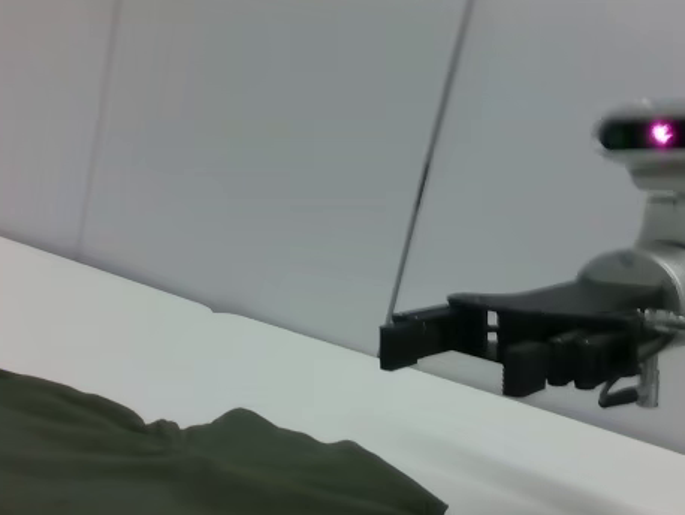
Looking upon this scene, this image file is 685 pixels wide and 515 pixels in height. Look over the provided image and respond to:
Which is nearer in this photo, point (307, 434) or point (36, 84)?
point (307, 434)

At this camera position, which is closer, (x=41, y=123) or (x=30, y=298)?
(x=30, y=298)

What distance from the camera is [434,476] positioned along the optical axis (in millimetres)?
648

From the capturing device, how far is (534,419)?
834 mm

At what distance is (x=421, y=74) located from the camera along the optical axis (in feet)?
2.887

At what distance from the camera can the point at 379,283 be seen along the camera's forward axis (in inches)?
36.07

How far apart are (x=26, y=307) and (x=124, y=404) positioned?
8.83 inches

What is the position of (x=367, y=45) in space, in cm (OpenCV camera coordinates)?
(2.3, -20.4, 89.4)

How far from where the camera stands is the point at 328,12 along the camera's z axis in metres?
0.903

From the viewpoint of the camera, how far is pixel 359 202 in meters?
0.914

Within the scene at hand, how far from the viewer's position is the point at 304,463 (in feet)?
1.975

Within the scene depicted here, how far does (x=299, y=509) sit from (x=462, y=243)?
1.359ft

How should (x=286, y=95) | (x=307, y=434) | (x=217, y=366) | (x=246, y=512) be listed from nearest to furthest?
(x=246, y=512), (x=307, y=434), (x=217, y=366), (x=286, y=95)

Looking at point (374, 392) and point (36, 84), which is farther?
point (36, 84)

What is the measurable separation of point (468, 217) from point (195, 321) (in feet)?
0.945

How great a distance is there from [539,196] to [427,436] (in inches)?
10.27

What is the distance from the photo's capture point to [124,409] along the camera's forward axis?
61.1 cm

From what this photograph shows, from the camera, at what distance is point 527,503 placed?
2.099ft

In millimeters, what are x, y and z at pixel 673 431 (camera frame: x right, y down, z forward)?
(296, 157, 843)

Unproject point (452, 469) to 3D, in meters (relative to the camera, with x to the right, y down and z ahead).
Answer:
(0.080, 0.156, 0.672)

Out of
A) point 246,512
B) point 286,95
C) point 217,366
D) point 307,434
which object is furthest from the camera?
point 286,95

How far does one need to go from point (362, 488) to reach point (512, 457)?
7.59 inches

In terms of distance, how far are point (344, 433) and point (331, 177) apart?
31.5 centimetres
